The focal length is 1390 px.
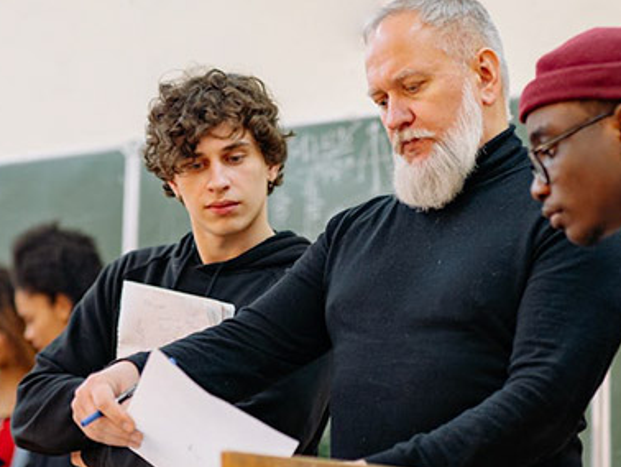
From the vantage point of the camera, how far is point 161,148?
2480 millimetres

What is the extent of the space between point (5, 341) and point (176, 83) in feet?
6.82

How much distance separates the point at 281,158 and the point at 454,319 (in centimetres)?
75

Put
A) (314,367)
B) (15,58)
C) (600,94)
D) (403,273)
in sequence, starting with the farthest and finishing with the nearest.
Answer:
(15,58) → (314,367) → (403,273) → (600,94)

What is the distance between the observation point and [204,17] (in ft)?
15.5

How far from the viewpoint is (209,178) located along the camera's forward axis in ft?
8.01

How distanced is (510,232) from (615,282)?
0.55 feet

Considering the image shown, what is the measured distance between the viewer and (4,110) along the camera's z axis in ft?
16.7

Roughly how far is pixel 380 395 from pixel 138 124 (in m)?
3.01

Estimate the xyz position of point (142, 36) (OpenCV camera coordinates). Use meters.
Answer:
(-0.59, -0.68, 4.85)

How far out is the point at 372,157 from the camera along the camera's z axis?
4.34m

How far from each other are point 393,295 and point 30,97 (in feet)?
11.0

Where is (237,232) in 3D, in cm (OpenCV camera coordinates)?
(-13, 0, 245)

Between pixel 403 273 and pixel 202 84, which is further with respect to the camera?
pixel 202 84

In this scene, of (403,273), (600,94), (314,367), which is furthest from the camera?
(314,367)

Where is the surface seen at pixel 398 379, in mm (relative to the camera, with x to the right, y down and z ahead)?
(121, 200, 1918)

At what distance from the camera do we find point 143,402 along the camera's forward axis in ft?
5.78

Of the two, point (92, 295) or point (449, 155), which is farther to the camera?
point (92, 295)

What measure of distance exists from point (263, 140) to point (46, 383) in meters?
0.58

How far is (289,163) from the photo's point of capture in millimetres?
4512

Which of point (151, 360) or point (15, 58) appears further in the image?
point (15, 58)

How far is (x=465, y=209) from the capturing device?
2.03 m

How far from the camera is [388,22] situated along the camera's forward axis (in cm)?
211
